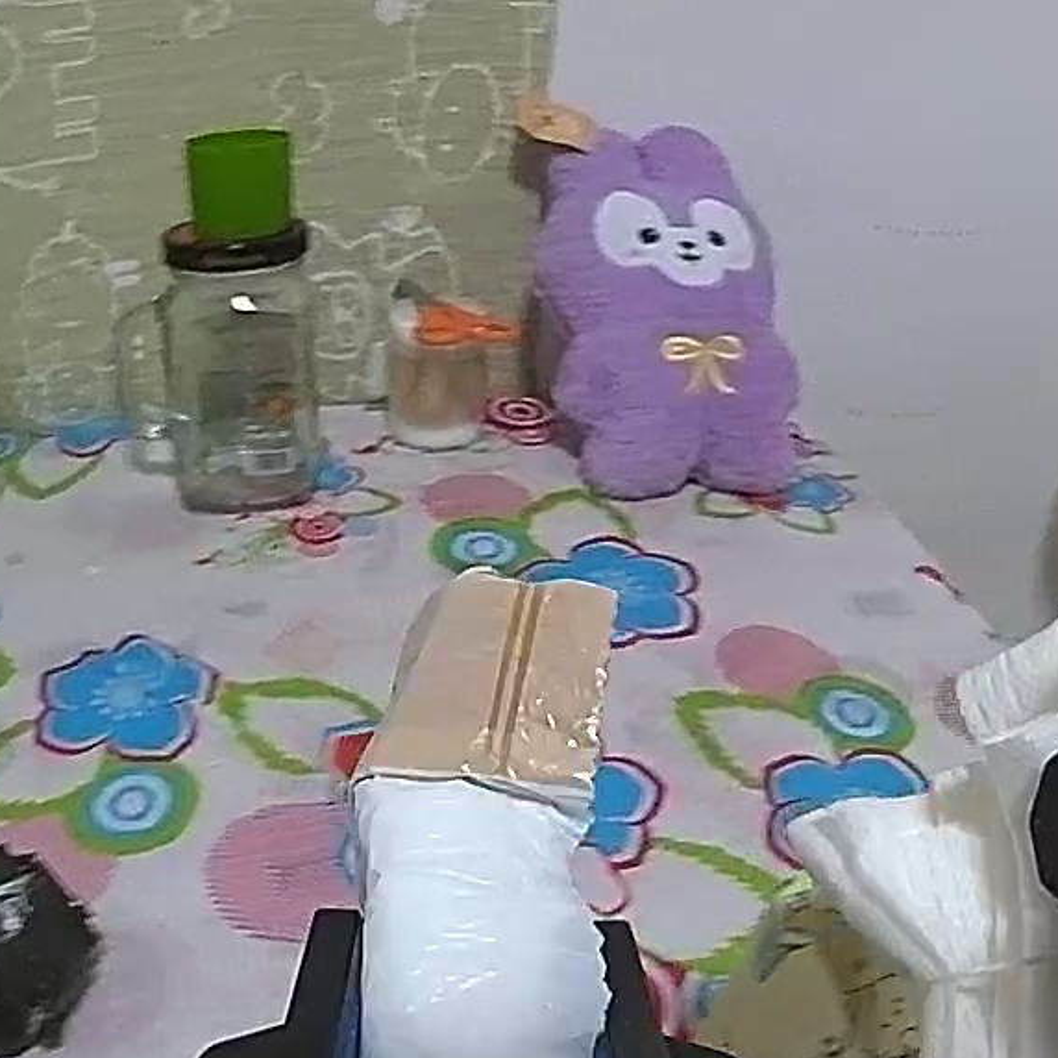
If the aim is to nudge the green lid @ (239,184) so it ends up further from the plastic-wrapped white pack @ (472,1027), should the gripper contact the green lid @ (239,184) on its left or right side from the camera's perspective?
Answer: Right.
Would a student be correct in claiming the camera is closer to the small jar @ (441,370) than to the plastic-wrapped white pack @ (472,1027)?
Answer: No.
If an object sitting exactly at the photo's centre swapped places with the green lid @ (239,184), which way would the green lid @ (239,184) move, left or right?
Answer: Right.
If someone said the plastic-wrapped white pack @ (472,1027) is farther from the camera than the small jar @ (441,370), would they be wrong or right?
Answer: Wrong.
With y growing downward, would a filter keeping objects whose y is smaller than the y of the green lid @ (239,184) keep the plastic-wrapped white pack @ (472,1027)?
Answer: No.
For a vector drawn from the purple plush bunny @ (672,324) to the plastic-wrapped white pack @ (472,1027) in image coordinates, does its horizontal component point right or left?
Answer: Left.
